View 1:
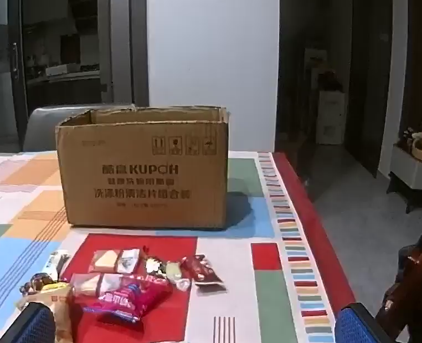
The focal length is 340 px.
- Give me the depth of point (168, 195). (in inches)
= 18.0
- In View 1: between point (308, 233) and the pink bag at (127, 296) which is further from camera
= point (308, 233)
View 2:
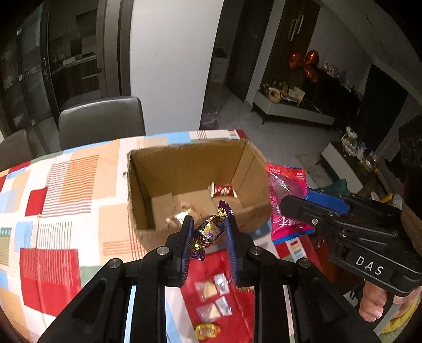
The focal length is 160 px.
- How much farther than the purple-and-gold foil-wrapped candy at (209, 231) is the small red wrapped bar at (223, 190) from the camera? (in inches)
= 10.3
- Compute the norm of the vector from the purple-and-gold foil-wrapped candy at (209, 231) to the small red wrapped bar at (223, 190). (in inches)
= 10.4
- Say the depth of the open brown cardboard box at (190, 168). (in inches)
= 12.9
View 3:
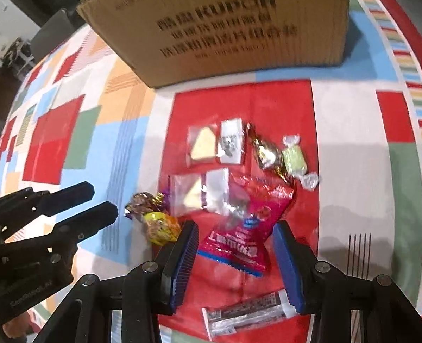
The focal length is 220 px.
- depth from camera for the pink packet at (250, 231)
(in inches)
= 6.1
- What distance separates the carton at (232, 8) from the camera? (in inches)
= 5.5
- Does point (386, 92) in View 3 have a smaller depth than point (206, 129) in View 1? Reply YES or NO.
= YES.
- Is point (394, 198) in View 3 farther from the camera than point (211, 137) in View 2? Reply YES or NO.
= NO.
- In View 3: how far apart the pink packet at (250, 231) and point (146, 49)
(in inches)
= 7.8
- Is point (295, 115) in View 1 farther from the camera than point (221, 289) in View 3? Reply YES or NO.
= YES.
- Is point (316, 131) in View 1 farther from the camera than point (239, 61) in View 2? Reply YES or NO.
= YES.
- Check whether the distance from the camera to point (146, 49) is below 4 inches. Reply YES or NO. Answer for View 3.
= NO.
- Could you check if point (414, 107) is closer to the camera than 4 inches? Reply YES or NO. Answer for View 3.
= NO.
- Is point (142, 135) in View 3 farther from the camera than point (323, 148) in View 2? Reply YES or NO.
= NO.
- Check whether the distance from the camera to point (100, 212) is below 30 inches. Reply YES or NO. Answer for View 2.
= YES.
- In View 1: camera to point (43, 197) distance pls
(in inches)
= 22.9
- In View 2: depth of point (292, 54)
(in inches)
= 62.5
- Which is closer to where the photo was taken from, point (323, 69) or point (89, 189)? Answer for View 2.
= point (89, 189)
